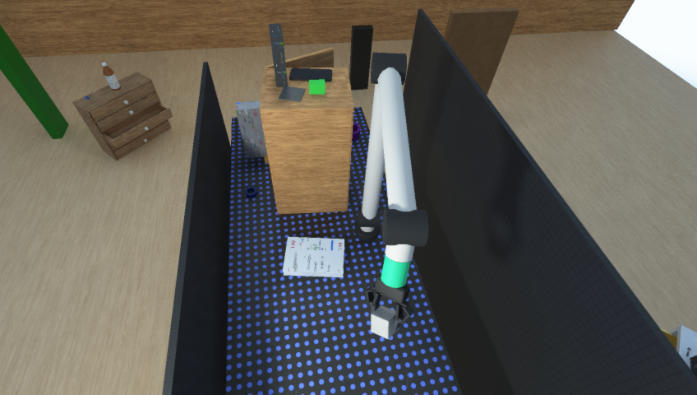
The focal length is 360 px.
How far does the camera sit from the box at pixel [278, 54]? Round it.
Roughly 1.1 m from the viewpoint.

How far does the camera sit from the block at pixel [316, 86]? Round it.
Roughly 1.2 m from the viewpoint.

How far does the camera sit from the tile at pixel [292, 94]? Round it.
Roughly 1.2 m from the viewpoint.

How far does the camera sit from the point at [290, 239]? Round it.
Roughly 1.4 m from the viewpoint.

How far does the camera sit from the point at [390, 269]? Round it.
Roughly 0.8 m from the viewpoint.

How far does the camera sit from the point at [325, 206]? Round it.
Roughly 1.5 m from the viewpoint.

